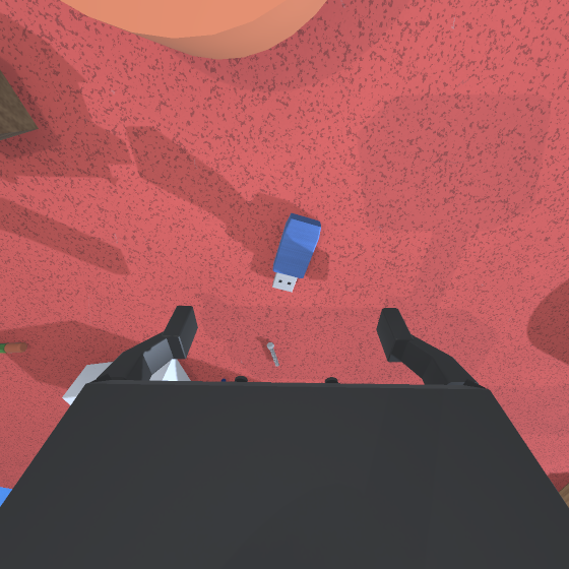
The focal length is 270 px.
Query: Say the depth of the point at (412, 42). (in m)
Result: 0.100 m
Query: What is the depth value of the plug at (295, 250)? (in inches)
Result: 5.6 in
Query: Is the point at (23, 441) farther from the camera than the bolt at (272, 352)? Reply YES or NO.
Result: YES
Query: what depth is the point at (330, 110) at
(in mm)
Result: 113 mm
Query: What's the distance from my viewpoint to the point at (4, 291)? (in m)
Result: 0.173 m
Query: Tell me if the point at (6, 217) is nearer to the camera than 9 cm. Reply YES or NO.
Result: NO
